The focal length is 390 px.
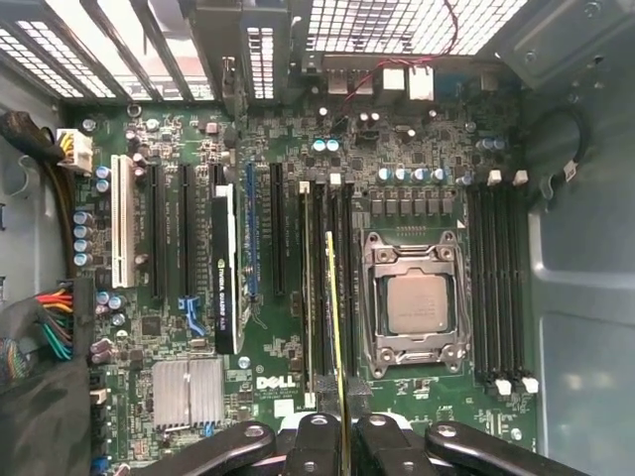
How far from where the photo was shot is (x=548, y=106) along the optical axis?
0.871 ft

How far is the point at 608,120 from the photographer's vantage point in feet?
0.73

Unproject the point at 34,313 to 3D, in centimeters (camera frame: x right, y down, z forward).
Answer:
(-14.8, 3.7, 20.5)

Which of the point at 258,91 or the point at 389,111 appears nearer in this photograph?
the point at 258,91

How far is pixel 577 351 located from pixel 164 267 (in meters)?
0.28

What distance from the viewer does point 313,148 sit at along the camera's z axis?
27.9 centimetres

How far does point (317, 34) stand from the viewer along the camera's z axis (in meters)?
0.23

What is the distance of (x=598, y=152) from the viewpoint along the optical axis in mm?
233

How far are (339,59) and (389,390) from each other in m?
0.23

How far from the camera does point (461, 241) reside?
0.947 feet

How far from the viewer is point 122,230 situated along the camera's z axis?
0.25 meters

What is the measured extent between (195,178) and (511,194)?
23.0 centimetres

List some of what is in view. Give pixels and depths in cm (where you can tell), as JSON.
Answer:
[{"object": "case wall", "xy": [585, 297], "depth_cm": 24.3}, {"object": "CPU socket", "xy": [414, 301], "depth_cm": 27.6}, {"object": "black card", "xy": [226, 268], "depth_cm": 20.2}, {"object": "ram", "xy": [336, 308]}]

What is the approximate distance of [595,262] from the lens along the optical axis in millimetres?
238

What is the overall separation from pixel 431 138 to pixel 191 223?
0.18 meters

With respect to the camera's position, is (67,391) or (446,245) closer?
(67,391)

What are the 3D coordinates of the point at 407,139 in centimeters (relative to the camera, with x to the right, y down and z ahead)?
(6.6, -7.5, 28.3)
